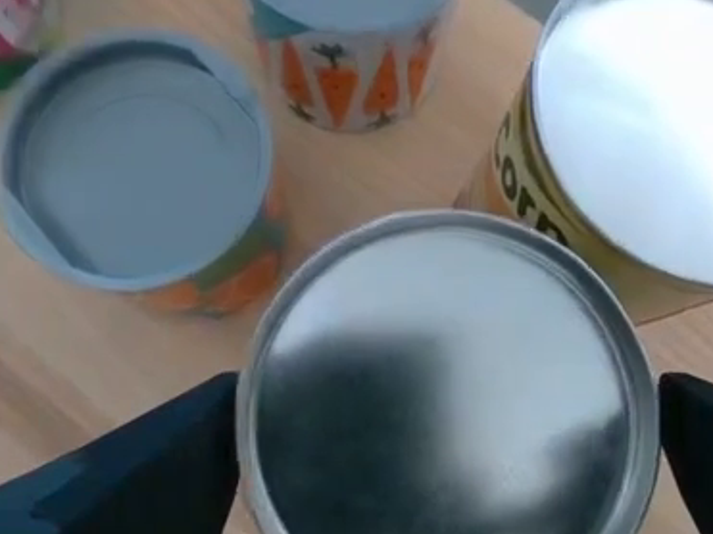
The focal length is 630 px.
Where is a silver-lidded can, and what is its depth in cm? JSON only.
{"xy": [446, 390], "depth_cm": 9.9}
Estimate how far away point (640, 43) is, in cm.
11.8
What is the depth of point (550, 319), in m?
0.103
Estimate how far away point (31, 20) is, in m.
0.195
